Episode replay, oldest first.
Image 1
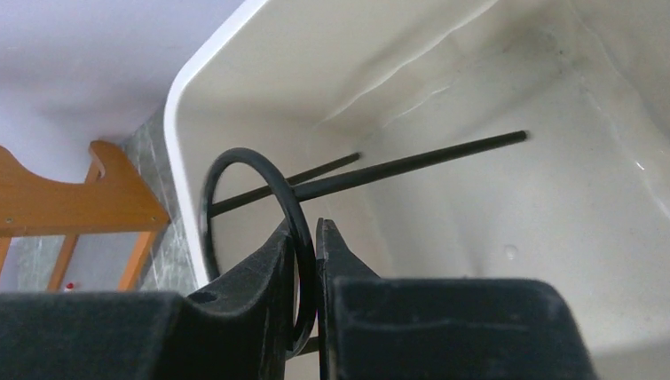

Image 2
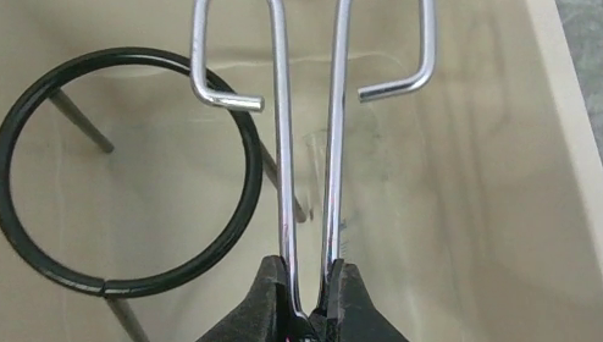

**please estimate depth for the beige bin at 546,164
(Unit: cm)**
17.4 cm

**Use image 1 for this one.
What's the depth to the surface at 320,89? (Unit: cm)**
23.3 cm

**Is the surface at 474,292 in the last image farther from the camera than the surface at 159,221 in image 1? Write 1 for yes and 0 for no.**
0

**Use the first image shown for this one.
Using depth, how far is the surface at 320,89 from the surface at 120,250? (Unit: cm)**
42.1 cm

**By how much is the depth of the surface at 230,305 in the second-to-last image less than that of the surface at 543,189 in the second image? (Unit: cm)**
10.7 cm

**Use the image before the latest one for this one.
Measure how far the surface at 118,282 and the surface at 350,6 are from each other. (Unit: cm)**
49.2 cm

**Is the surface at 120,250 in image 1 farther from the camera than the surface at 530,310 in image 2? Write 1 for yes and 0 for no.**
1

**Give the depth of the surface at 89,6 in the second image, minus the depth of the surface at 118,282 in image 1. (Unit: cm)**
-28.9 cm

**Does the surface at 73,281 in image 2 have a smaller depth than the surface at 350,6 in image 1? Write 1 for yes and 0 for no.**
1

